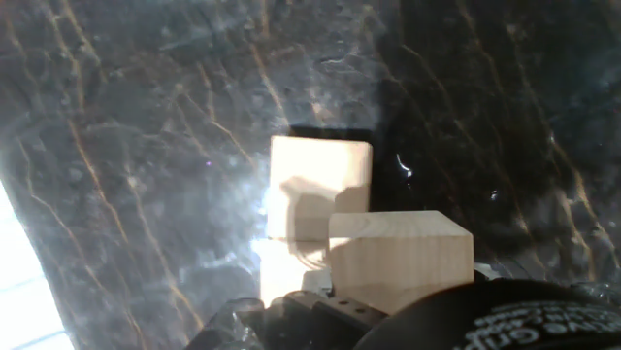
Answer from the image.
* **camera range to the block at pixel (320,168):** 10 inches
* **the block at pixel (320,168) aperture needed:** 2 inches
